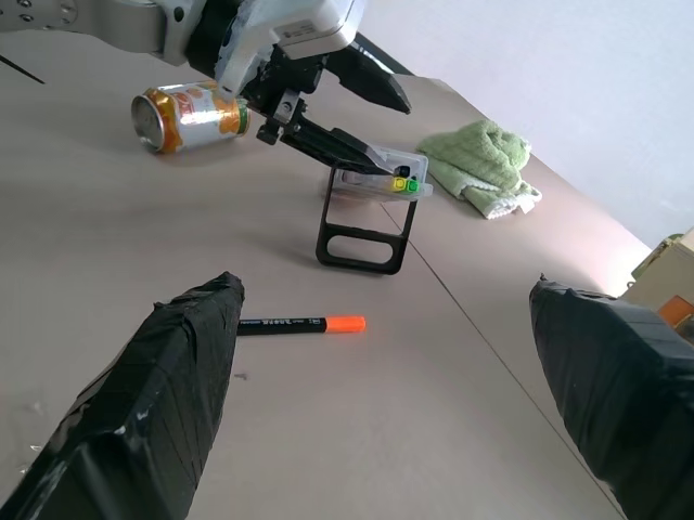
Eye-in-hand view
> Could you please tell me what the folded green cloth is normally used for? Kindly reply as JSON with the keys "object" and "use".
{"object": "green cloth", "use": "wiping or drying things"}
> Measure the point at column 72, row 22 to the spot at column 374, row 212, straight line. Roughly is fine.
approximately 275 mm
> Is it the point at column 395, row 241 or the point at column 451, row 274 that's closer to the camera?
the point at column 395, row 241
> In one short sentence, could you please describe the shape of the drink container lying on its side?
It is shaped like a cylinder.
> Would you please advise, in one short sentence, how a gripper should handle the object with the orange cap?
Please grip it gently around the middle of its barrel, so that the cap isn't pulled off.
